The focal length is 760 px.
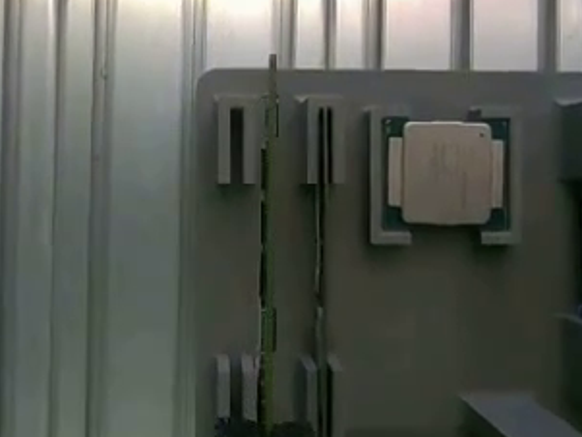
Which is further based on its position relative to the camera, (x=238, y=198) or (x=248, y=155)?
(x=238, y=198)

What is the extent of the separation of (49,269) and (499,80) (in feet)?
0.706

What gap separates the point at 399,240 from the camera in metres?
0.326

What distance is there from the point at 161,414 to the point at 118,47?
0.163 metres

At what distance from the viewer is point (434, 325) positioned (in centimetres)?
34.1

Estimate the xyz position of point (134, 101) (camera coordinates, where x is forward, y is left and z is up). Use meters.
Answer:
(0.329, 0.069, 0.051)

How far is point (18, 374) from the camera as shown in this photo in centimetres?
32.9

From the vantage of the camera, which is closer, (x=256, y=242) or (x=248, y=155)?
(x=248, y=155)

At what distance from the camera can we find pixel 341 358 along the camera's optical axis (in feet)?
1.103

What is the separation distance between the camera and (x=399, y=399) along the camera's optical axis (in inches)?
13.42

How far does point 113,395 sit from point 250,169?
0.119 meters

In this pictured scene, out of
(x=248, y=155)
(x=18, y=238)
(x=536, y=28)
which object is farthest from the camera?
(x=536, y=28)

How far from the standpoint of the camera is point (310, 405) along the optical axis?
1.046 feet

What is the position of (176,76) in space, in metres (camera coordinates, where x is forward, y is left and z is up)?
(0.330, 0.050, 0.063)

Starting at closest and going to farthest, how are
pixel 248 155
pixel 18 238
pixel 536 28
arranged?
pixel 248 155 → pixel 18 238 → pixel 536 28

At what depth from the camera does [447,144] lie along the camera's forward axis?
324mm

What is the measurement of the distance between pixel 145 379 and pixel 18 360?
0.056m

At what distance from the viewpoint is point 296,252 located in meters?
0.331

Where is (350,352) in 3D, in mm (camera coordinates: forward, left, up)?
(337, -25, -57)

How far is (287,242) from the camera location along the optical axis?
13.00 inches

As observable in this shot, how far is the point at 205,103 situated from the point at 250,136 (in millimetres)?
34

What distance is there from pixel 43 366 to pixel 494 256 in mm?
203

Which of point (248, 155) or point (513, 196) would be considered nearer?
point (248, 155)
